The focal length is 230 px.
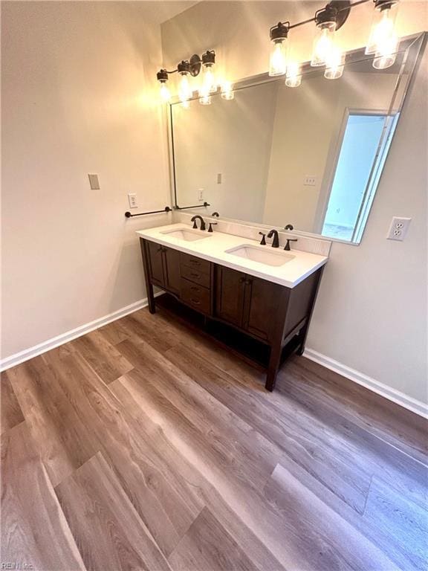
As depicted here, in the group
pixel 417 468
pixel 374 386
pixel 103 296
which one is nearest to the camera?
pixel 417 468

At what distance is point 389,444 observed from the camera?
4.18 feet

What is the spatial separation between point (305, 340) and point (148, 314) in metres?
1.49

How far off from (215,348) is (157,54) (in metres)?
2.39

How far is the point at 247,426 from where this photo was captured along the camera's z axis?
4.43 feet

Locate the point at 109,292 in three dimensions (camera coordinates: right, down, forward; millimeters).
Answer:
(-971, 66, 2180)

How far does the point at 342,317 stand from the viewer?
1592mm

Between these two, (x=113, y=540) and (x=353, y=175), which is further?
(x=353, y=175)

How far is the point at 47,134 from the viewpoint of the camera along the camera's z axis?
4.89 ft

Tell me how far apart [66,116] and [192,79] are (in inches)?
38.5

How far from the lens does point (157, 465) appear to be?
117 centimetres

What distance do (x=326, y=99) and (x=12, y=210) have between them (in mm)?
2012

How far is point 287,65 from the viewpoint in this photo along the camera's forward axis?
52.6 inches

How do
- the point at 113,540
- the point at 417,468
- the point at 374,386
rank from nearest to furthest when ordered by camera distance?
the point at 113,540
the point at 417,468
the point at 374,386

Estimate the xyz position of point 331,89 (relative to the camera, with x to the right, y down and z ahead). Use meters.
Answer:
(0.66, -1.10, 1.31)

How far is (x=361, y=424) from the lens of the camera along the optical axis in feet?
4.50

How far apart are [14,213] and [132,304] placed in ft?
3.95

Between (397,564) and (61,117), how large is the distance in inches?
110

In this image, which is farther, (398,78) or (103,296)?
(103,296)

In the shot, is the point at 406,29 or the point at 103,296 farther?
the point at 103,296

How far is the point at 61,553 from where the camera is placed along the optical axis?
0.90 meters

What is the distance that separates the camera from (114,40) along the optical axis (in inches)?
63.5

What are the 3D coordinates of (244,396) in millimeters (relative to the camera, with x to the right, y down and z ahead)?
(201, 724, 1527)
